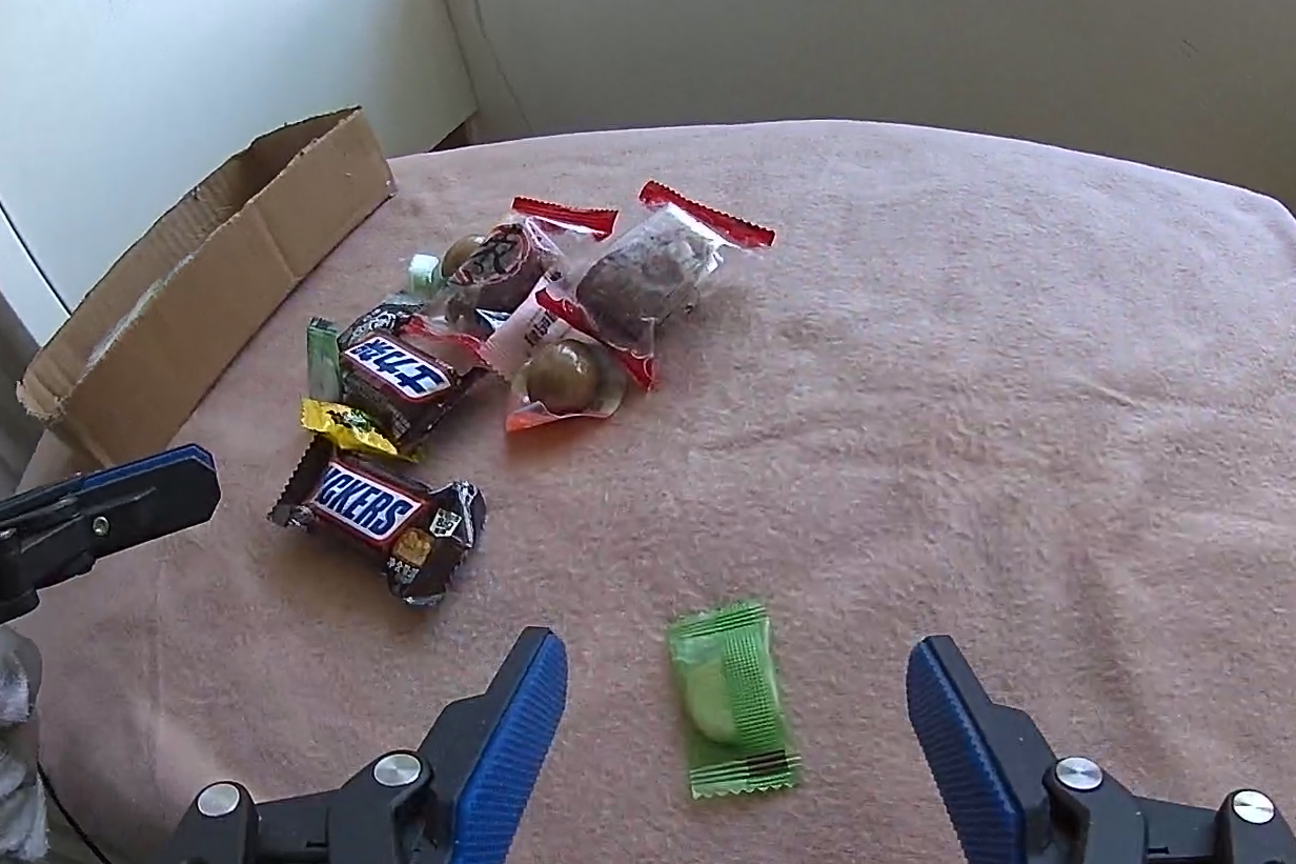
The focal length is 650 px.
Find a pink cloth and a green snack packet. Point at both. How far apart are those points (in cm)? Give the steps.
Pink cloth: at (1079, 418), depth ≈ 18.2 cm
Green snack packet: at (716, 650), depth ≈ 14.9 cm
Offset in the image plane ≈ 12.7 cm
Depth offset = 18.2 - 14.9 = 3.3 cm
Distance = √(offset in the image plane² + depth offset²) = √(12.7² + 3.3²) = 13.1 cm
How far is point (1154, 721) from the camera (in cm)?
12.6
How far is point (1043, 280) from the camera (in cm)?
22.4
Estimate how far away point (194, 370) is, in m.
0.239
